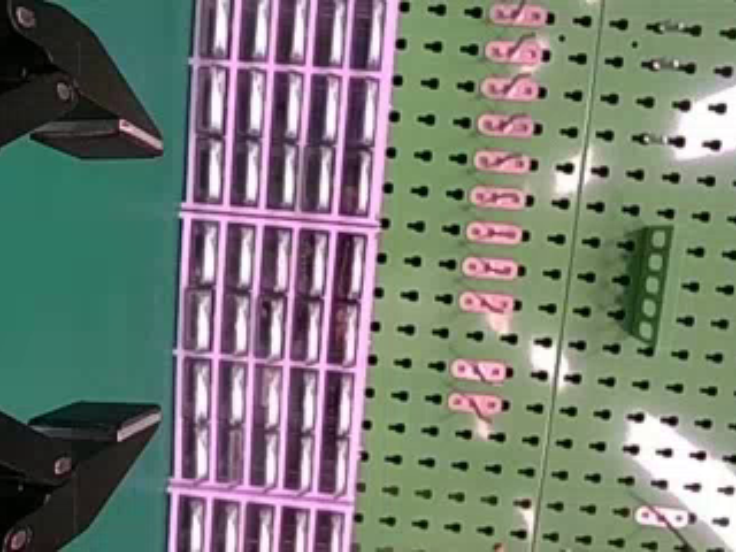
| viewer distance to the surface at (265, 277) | 0.572 metres |
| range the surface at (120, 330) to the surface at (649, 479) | 0.743 metres |
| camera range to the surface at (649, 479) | 0.720 metres |
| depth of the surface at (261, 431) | 0.593 metres |
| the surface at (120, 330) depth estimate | 0.494 metres |
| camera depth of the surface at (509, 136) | 0.688 metres |
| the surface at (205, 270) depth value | 0.570 metres |
